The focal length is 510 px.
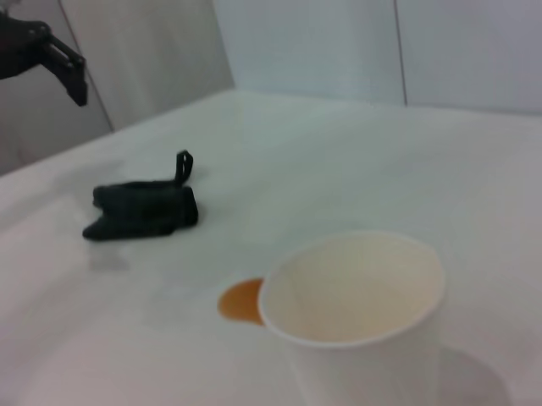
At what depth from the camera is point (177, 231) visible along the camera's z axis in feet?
1.529

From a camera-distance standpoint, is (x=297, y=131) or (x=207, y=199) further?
(x=297, y=131)

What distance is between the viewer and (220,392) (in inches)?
10.96

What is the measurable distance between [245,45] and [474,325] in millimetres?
650

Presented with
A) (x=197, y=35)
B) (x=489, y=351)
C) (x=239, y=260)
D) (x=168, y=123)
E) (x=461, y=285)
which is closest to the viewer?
(x=489, y=351)

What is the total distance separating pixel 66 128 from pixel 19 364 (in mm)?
1770

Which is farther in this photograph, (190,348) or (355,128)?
(355,128)

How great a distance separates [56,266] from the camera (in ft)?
1.502

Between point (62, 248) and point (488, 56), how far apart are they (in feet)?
1.469

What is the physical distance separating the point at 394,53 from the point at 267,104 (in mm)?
238

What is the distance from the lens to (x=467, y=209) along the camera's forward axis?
0.389 metres

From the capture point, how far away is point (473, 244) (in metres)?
0.347

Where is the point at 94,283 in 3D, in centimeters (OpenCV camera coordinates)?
(-14.7, 6.4, 41.7)

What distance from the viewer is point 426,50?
21.74 inches

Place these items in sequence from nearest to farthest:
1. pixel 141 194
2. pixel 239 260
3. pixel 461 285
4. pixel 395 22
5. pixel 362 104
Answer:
1. pixel 461 285
2. pixel 239 260
3. pixel 141 194
4. pixel 395 22
5. pixel 362 104

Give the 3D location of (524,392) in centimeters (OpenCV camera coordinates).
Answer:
(11.4, 8.7, 23.8)

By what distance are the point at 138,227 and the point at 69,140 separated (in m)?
1.674

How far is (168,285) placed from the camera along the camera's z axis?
1.275ft

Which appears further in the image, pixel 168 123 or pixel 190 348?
pixel 168 123

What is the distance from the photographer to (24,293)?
427 mm

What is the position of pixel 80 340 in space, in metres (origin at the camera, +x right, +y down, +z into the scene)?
(-0.133, 0.092, 0.351)

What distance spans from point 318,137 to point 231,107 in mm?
246

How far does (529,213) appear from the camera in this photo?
0.365 meters
